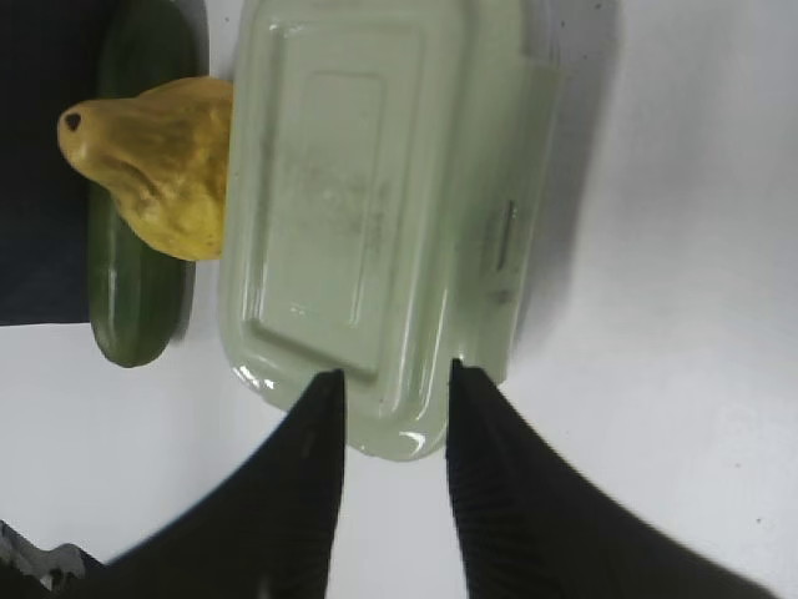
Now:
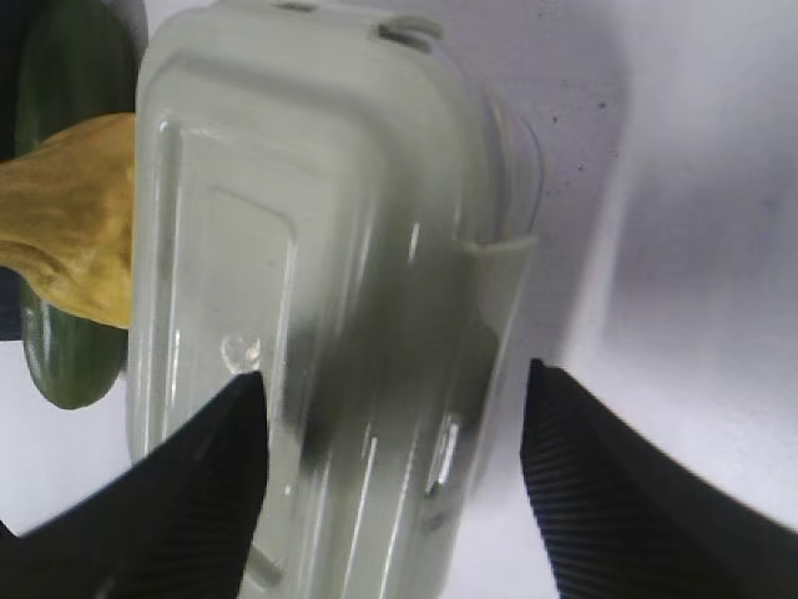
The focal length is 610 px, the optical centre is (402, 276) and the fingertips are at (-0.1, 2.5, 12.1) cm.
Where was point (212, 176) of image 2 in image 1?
[312, 64]
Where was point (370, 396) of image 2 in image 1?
[449, 194]
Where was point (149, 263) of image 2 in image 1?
[254, 147]
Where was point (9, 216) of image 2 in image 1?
[126, 136]
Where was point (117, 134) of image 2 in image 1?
[200, 85]
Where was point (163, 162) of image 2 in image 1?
[270, 61]
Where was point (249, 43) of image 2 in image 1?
out of view
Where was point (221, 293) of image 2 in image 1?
[325, 154]
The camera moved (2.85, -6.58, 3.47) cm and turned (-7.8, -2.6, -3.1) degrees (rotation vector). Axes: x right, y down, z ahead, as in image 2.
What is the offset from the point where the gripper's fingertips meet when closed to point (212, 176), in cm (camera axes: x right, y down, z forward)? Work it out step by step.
Match in image 1: (312, 64)
Lens distortion: small
With the camera's turn undone = (312, 64) rotated by (7.8, 2.6, 3.1) degrees = (350, -37)
Disparity in y = -37 - 176 = -213 px
Pixels from centre = -37 - 276 = -313 px
Depth = (focal length * move down - pixels from centre * move ahead) / disparity = (610 * (-6.58) - (-313) * 3.47) / (-213) = (-4013.8 - (-1086.11)) / (-213) = -2927.69 / (-213) = 13.7 cm
Right of the camera = (x - centre x) * depth / focal length = (212 - 402) * 13.7 / 610 = -4.3 cm
Down from the camera = (y - centre y) * depth / focal length = (176 - 276) * 13.7 / 610 = -2.2 cm
Offset = (right, down, depth) - fingertips = (-4.3, -2.2, 13.7) - (-0.1, 2.5, 12.1) = (-4.2, -4.7, 1.6) cm
If I closed now, would that point be between the fingertips? no
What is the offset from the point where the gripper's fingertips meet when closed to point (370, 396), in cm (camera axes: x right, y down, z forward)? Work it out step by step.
Match in image 1: (449, 194)
Lens distortion: small
With the camera's turn undone = (449, 194) rotated by (7.8, 2.6, 3.1) degrees = (486, 110)
Disparity in y = 110 - 396 = -286 px
Pixels from centre = 110 - 276 = -166 px
Depth = (focal length * move down - pixels from centre * move ahead) / disparity = (610 * (-6.58) - (-166) * 3.47) / (-286) = (-4013.8 - (-576.02)) / (-286) = -3437.78 / (-286) = 12.0 cm
Right of the camera = (x - centre x) * depth / focal length = (370 - 402) * 12.0 / 610 = -0.6 cm
Down from the camera = (y - centre y) * depth / focal length = (396 - 276) * 12.0 / 610 = 2.4 cm
Offset = (right, down, depth) - fingertips = (-0.6, 2.4, 12.0) - (-0.1, 2.5, 12.1) = (-0.5, -0.1, -0.1) cm
If I closed now, would that point be between the fingertips? yes
